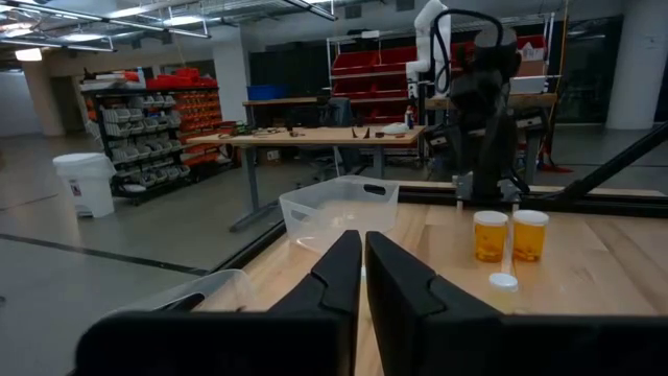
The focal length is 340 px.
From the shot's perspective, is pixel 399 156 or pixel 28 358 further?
pixel 399 156

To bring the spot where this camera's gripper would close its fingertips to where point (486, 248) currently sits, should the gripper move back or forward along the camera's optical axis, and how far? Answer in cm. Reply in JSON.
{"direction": "forward", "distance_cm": 39.0}

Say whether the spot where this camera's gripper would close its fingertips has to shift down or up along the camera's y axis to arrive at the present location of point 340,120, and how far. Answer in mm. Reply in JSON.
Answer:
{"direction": "up", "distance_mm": 751}

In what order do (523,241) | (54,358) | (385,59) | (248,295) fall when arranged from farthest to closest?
(385,59) > (54,358) > (523,241) > (248,295)

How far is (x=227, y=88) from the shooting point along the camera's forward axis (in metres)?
5.80

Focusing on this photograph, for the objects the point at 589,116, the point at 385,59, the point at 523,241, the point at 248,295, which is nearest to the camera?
the point at 248,295

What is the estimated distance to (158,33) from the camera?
5.77 meters

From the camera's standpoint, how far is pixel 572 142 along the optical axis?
4514 millimetres

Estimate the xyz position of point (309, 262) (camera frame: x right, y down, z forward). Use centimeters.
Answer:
(-4.3, 11.3, 53.6)

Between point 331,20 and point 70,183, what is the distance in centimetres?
421.9

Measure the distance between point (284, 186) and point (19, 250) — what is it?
2.50 m

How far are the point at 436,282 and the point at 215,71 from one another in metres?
6.44

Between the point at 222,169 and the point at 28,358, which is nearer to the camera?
the point at 28,358

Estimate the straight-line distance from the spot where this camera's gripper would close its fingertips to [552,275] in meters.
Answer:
0.47

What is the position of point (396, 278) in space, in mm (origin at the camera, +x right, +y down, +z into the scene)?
(13, 19, 73)

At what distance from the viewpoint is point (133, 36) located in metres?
5.73

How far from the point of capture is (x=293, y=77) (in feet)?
18.28

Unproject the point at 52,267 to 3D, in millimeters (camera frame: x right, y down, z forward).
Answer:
(-2167, 583, 2550)

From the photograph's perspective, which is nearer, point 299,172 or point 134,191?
point 134,191

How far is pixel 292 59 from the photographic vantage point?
5.51 meters

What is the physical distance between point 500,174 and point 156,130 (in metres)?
4.46

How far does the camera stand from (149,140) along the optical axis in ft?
13.80

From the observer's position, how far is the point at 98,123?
371.3 centimetres

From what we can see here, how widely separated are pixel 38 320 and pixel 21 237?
69.78 inches

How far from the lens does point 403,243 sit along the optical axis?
58.1 cm

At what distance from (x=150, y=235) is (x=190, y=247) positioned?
1.809 ft

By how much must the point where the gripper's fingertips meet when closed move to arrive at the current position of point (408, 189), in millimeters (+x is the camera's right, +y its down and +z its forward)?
(167, -24, 721)
